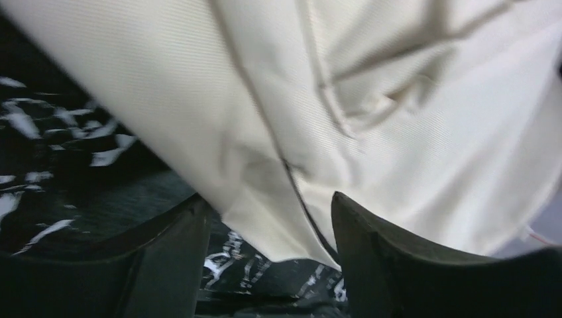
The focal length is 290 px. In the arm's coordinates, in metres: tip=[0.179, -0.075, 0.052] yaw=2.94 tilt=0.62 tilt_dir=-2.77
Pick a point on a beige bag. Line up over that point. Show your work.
Beige bag: at (397, 99)
Where the gripper would land: (261, 185)
Offset right in the picture ≈ 0.082 m
Offset up in the picture ≈ 0.038 m
Picture right, in the arm's axes = (cos(yaw), sin(yaw)) = (cos(2.94), sin(2.94)) = (-0.980, 0.200)
Picture up, in the arm's axes = (-sin(yaw), cos(yaw)) = (-0.200, -0.980)
Move = offset right × picture right + offset up × picture up = 0.082 × (-0.980, 0.200) + 0.038 × (-0.200, -0.980) = (-0.088, -0.021) m
New position = tip + move = (0.179, -0.075) + (-0.088, -0.021) = (0.091, -0.096) m
Length of the move = √((-0.088)² + (-0.021)²) = 0.090 m
Lined up to begin with (within 0.02 m)? 0.090 ≥ 0.02, so no
